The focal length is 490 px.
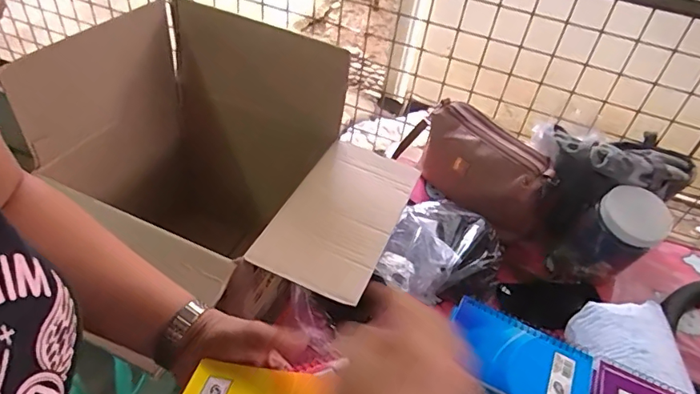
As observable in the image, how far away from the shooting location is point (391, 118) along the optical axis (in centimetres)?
100.7

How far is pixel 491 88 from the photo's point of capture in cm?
89.4

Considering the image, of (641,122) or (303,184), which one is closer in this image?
(303,184)

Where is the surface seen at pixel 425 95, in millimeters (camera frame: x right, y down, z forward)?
(148, -198, 952)

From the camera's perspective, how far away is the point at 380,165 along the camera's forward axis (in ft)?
2.33

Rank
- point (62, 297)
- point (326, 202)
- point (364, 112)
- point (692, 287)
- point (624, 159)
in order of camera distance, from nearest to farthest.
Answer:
1. point (62, 297)
2. point (326, 202)
3. point (624, 159)
4. point (692, 287)
5. point (364, 112)

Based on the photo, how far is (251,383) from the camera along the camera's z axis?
1.285ft

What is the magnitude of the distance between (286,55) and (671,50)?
592 mm

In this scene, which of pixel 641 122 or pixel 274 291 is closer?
pixel 274 291

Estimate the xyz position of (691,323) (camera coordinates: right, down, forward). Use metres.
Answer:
(0.548, 0.203, 0.781)

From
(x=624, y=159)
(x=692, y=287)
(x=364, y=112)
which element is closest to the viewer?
(x=624, y=159)

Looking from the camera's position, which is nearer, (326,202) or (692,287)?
(326,202)

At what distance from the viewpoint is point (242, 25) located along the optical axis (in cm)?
70.3

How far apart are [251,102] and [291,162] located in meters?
0.11

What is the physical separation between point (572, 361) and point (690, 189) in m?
0.61

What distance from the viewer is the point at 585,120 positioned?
2.798ft

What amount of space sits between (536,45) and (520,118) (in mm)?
143

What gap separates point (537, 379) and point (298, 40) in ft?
1.69

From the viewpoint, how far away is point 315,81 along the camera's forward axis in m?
0.70

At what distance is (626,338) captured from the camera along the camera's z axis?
0.61 m

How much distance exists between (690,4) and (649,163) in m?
0.23

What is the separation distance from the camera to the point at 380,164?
71.1cm

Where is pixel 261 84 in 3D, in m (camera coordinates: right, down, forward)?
(-0.135, -0.171, 0.740)
